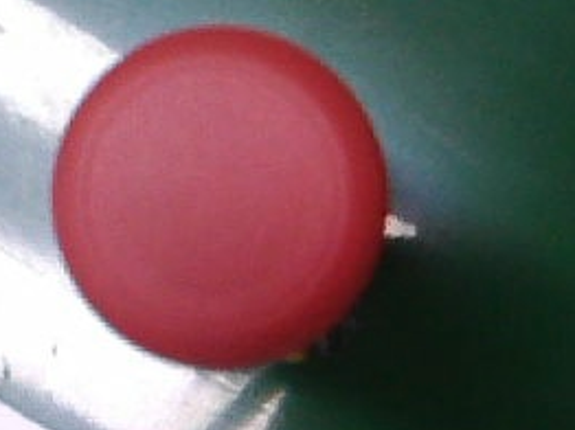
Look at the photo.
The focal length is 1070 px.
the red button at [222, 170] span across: 3.3 cm
